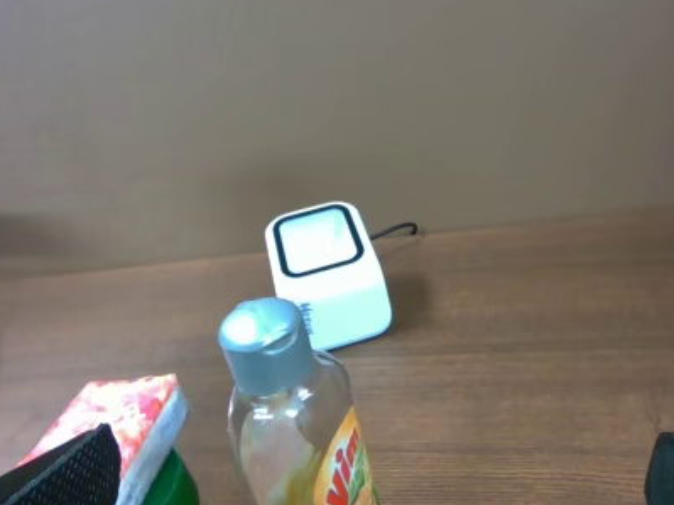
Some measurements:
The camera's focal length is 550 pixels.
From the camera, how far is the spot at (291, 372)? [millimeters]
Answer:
around 187 mm
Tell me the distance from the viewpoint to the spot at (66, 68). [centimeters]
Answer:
around 64.1 cm
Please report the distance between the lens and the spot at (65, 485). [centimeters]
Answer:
around 8.2 cm
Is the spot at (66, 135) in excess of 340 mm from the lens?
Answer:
yes
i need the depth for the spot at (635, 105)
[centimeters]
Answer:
around 50.7 cm
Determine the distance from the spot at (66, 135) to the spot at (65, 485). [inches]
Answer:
around 27.1 in
